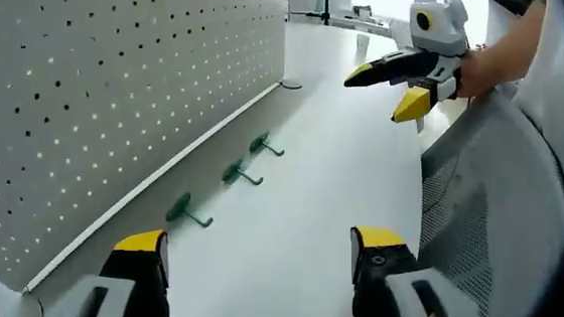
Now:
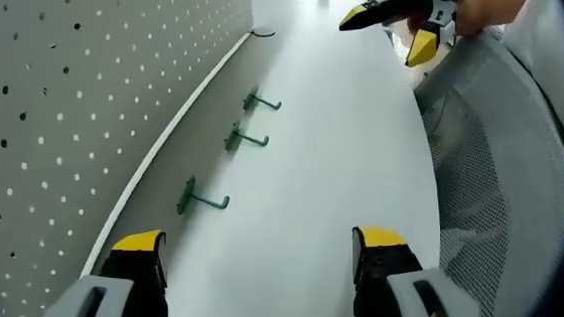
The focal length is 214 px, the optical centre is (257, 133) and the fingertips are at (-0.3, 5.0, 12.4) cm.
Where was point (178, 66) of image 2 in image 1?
[201, 103]
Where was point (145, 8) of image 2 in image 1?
[180, 48]
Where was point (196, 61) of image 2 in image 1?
[219, 102]
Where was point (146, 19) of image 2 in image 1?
[179, 58]
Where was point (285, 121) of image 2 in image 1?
[285, 167]
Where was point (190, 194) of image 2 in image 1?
[183, 209]
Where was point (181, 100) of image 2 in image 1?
[199, 132]
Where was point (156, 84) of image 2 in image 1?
[179, 113]
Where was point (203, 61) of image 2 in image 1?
[226, 103]
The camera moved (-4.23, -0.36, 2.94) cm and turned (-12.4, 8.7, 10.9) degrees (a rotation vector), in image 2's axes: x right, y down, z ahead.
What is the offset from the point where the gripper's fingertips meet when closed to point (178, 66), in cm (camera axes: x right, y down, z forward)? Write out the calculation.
Same point in image 1: (201, 103)
Lens distortion: too large to triangulate
Estimated depth ≈ 25.9 cm
Right of the camera ≈ -10.4 cm
Down from the camera ≈ -8.8 cm
Offset = (right, down, depth) − fingertips = (-10.4, -8.8, 25.9) − (-0.3, 5.0, 12.4) = (-10.1, -13.8, 13.5) cm
If I closed now, would that point be between the fingertips? no
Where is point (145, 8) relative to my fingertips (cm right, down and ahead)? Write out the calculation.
Same point in image 1: (180, 48)
Lens distortion: too large to triangulate
Estimated depth ≈ 17.3 cm
Right of the camera ≈ -11.8 cm
Down from the camera ≈ -13.1 cm
Offset = (right, down, depth) − fingertips = (-11.8, -13.1, 17.3) − (-0.3, 5.0, 12.4) = (-11.5, -18.1, 4.9) cm
If I closed now, would that point be between the fingertips? no
